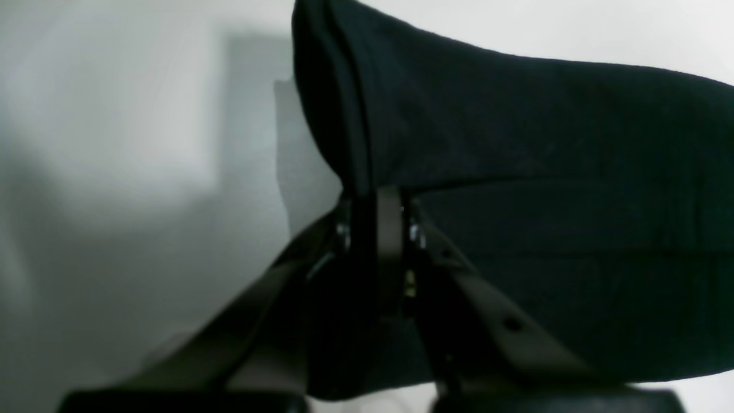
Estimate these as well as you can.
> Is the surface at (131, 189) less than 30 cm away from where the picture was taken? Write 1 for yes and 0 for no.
1
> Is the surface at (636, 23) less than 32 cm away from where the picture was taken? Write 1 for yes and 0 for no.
1
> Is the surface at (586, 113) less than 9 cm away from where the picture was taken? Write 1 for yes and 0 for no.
0
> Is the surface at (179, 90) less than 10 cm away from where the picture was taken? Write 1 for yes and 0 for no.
0
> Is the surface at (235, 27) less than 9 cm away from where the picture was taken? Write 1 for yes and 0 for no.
0
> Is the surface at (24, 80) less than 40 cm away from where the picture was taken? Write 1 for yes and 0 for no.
1
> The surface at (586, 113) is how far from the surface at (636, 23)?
Approximately 8.6 cm
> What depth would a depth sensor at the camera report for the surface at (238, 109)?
Approximately 18.3 cm
